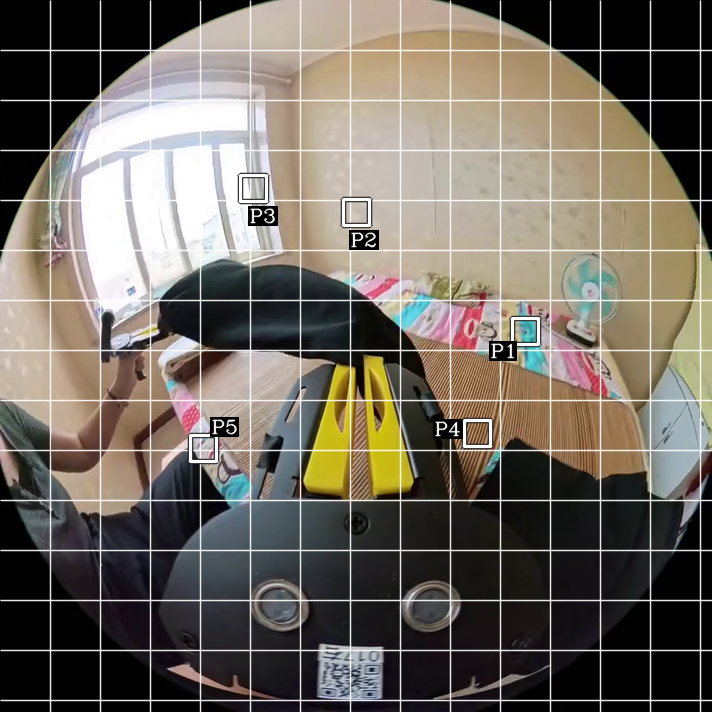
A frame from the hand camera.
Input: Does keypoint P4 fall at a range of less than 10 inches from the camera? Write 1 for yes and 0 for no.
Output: 0
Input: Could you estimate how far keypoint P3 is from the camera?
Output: It's 54.0 inches away.
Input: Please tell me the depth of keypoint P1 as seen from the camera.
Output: Its depth is about 31.3 inches.
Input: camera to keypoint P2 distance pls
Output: About 55.0 inches from the camera.
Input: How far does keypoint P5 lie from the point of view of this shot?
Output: The camera is 18.1 inches from keypoint P5.
